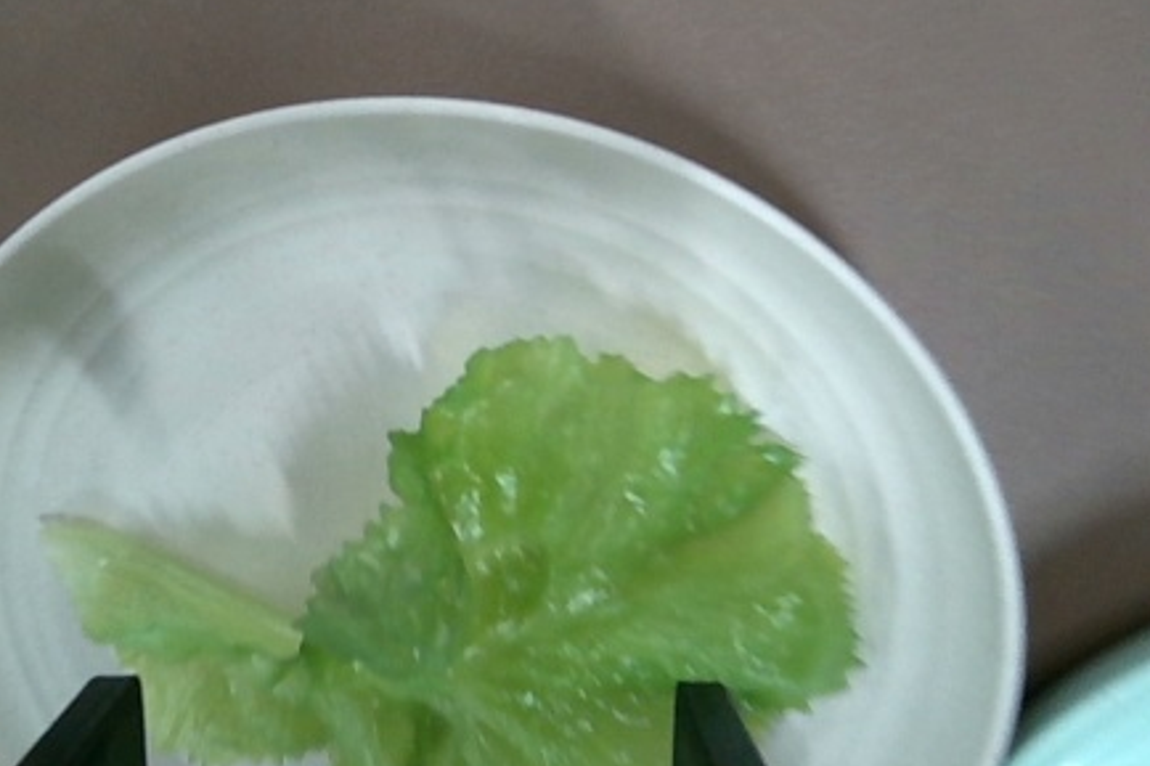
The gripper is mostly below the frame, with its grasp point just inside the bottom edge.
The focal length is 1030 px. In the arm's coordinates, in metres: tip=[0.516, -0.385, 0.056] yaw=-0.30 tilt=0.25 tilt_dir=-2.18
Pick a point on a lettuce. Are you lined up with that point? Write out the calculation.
Lettuce: at (544, 602)
Where the gripper would land: (441, 581)
Offset right in the image ~ 0.021 m
Offset up in the image ~ -0.005 m
Image right, in the arm's axes = (cos(yaw), sin(yaw)) = (cos(-0.30), sin(-0.30)) = (0.955, -0.296)
Image up, in the arm's axes = (-sin(yaw), cos(yaw)) = (0.296, 0.955)
Move = offset right * image right + offset up * image up = 0.021 * (0.955, -0.296) + (-0.005) * (0.296, 0.955) = (0.019, -0.011) m
Goal = tip + move = (0.516, -0.385) + (0.019, -0.011) = (0.535, -0.396) m
Distance to move = sqrt(0.019**2 + (-0.011)**2) = 0.022 m
Lined up (within 0.02 m)? 0.022 >= 0.02, so no
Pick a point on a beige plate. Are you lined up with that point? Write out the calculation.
Beige plate: at (200, 298)
Where the gripper would land: (441, 581)
Offset right in the image ~ -0.047 m
Offset up in the image ~ 0.059 m
Image right, in the arm's axes = (cos(yaw), sin(yaw)) = (cos(-0.30), sin(-0.30)) = (0.955, -0.296)
Image up, in the arm's axes = (-sin(yaw), cos(yaw)) = (0.296, 0.955)
Move = offset right * image right + offset up * image up = -0.047 * (0.955, -0.296) + 0.059 * (0.296, 0.955) = (-0.027, 0.070) m
Goal = tip + move = (0.516, -0.385) + (-0.027, 0.070) = (0.489, -0.315) m
Distance to move = sqrt((-0.027)**2 + 0.070**2) = 0.075 m
Lined up (within 0.02 m)? 0.075 >= 0.02, so no
